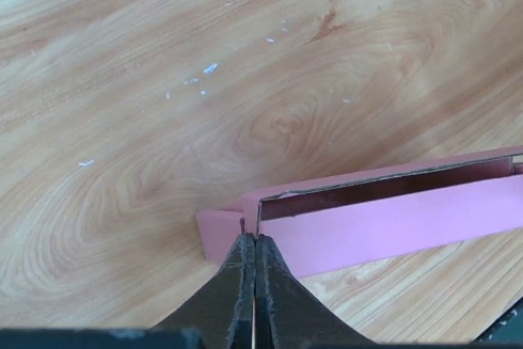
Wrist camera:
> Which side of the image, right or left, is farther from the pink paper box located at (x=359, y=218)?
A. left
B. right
A
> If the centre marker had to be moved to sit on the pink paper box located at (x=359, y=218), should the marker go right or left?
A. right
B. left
A
